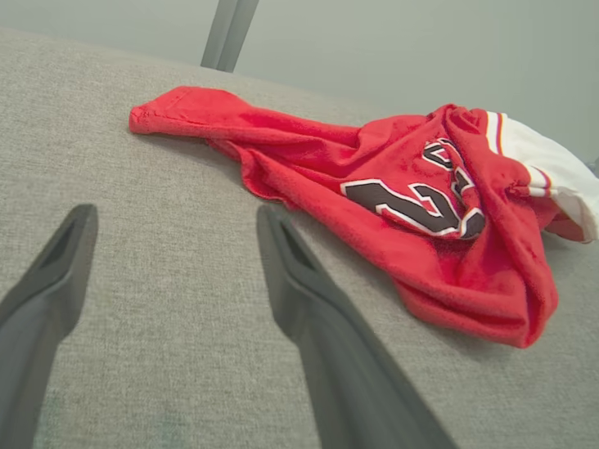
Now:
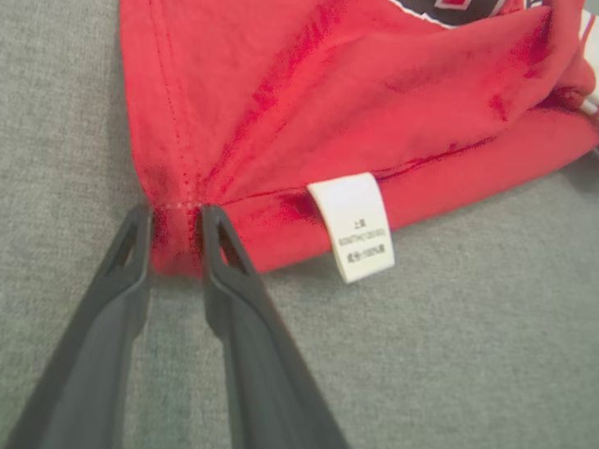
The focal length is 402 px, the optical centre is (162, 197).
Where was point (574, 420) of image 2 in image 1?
out of view
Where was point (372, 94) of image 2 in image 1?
hidden
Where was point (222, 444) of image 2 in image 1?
out of view
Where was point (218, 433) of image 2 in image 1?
out of view
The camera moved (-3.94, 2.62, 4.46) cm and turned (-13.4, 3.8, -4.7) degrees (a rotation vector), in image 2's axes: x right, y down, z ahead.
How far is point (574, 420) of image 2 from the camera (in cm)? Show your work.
In image 1: out of view, so can't triangulate
Estimated depth ≈ 14.9 cm
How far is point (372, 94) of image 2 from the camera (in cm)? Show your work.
In image 1: hidden, so can't triangulate
Estimated depth ≈ 16.2 cm
